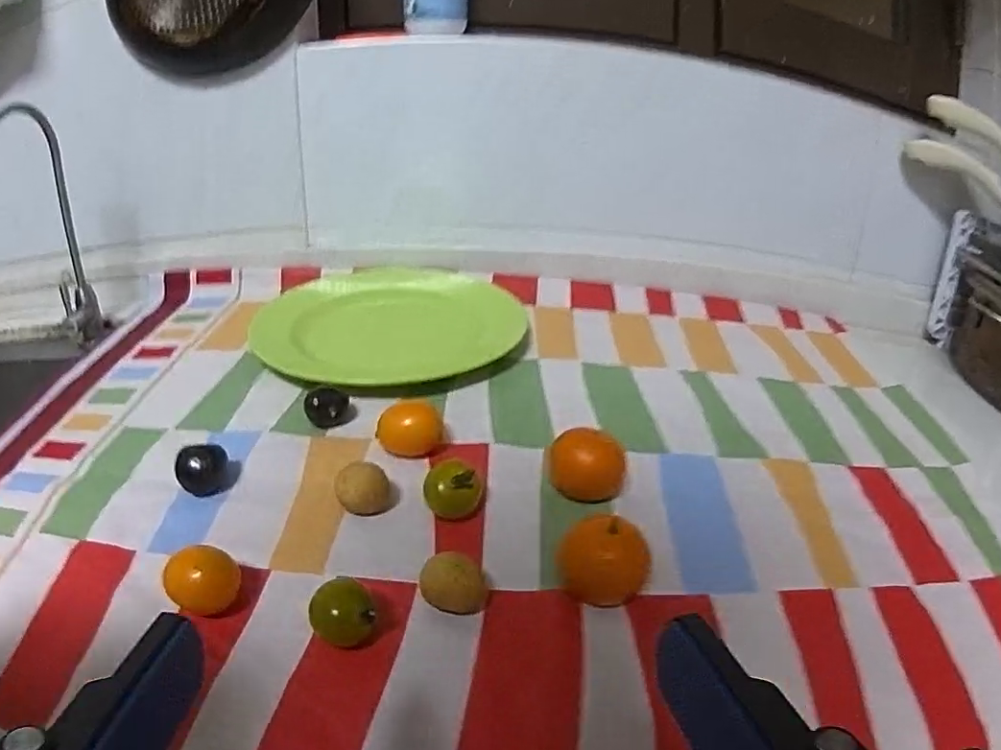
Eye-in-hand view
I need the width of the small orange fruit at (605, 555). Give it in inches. About 1.5 inches
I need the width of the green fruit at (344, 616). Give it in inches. About 1.1 inches
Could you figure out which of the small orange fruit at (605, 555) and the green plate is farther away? The green plate
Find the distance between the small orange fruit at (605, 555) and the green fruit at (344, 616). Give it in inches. About 4.2 inches
